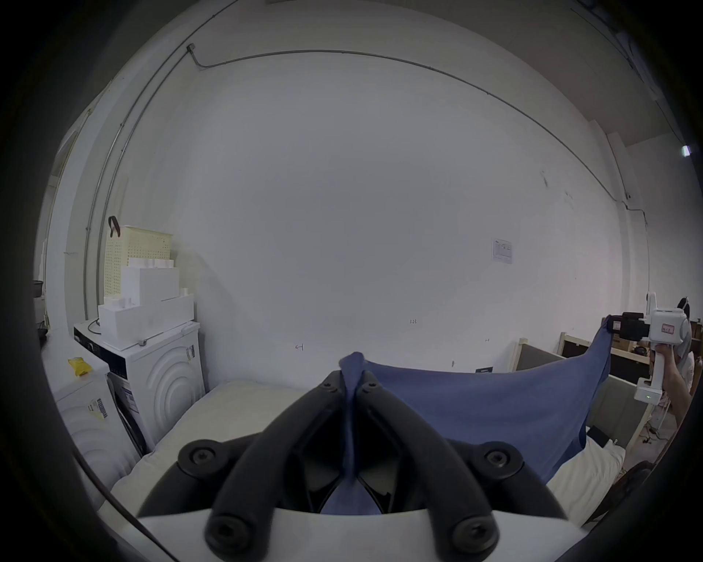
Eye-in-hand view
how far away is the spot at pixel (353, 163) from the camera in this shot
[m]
1.118
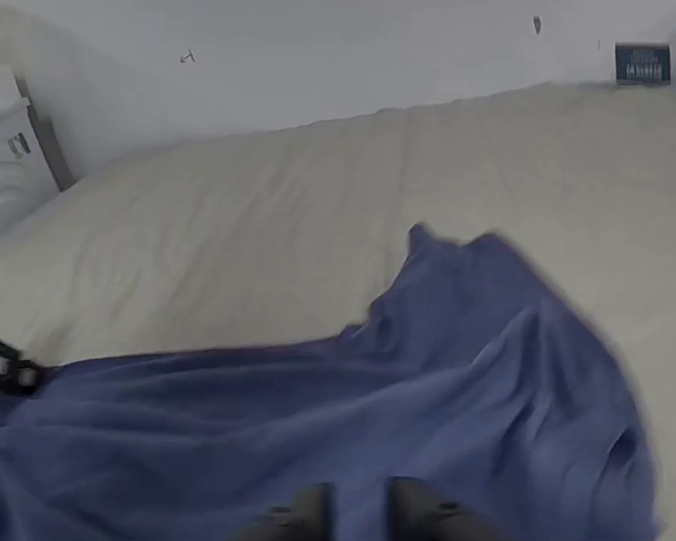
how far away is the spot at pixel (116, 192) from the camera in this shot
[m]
0.972
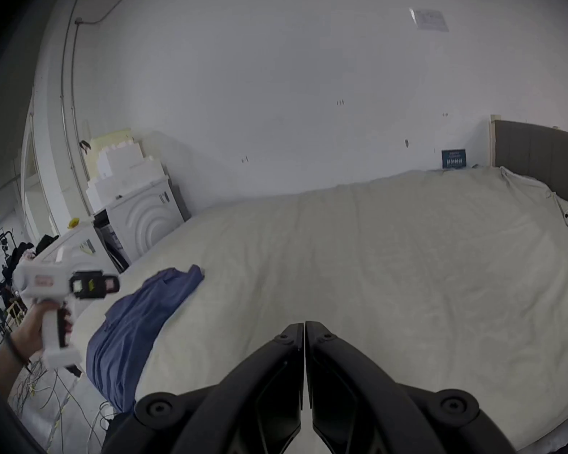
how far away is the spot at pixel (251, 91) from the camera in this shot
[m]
1.059
